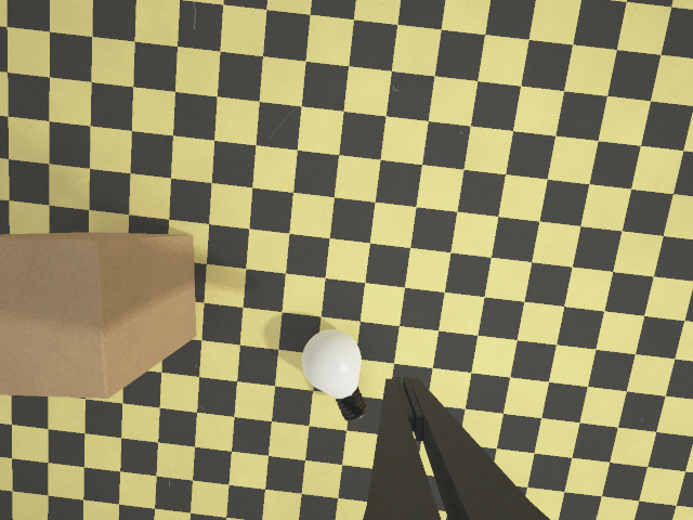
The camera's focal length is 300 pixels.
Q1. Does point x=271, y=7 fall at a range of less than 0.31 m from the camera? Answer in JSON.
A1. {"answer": true}

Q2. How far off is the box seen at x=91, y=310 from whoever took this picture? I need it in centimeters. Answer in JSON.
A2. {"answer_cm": 12.9}

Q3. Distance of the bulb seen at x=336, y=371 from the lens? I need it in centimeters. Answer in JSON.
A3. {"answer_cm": 17.3}

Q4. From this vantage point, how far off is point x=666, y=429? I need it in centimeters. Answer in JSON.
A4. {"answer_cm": 21.2}

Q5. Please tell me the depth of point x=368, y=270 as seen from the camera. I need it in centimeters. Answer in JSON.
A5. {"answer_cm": 20.3}

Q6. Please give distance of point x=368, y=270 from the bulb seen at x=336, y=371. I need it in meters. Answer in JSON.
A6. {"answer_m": 0.068}

